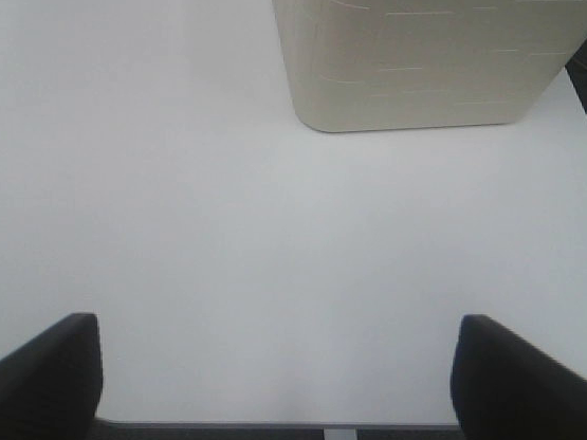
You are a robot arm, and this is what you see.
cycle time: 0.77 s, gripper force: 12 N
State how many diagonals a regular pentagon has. Five
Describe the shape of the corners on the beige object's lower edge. Rounded
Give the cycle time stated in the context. 0.77 s
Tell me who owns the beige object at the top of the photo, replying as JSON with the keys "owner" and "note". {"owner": null, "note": "The photo doesn't show who owns it."}
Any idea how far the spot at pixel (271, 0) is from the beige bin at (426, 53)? Around 226 mm, point to point.
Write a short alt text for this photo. Beige object on a plain white surface
